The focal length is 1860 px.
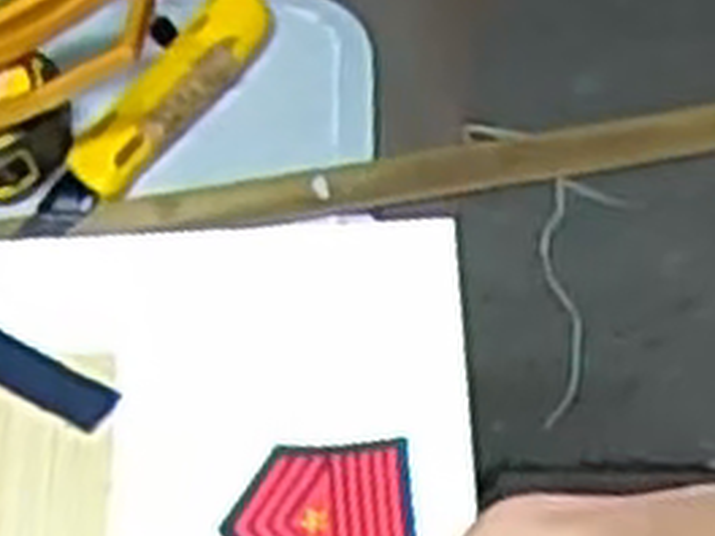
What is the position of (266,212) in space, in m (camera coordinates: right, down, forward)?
(-0.039, -0.024, 0.817)

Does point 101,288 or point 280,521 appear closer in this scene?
point 280,521

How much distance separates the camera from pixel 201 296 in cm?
78.3

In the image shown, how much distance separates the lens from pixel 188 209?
2.668 feet

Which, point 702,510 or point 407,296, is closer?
point 702,510

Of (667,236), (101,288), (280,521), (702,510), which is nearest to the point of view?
(702,510)

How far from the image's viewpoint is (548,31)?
5.963ft

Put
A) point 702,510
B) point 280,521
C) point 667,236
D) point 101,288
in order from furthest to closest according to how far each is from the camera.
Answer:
point 667,236, point 101,288, point 280,521, point 702,510

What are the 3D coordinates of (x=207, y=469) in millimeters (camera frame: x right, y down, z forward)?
(-58, 78, 734)

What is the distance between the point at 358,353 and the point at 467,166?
12.2cm

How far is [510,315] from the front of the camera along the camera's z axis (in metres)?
1.597

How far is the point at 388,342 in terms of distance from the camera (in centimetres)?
75.8

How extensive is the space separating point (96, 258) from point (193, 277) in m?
0.043

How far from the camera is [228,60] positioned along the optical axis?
2.801 ft

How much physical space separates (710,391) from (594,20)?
0.457 m

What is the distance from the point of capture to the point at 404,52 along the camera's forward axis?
5.639ft

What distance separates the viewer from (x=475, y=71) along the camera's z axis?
5.774 ft

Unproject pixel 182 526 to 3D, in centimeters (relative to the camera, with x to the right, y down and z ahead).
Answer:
(-6.6, 9.8, 72.1)

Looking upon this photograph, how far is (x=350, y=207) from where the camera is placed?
81.5 cm

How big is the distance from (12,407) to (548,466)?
847 mm

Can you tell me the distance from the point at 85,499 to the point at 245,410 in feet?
0.228

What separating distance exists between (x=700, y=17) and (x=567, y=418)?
0.537m

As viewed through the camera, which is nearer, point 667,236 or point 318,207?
point 318,207
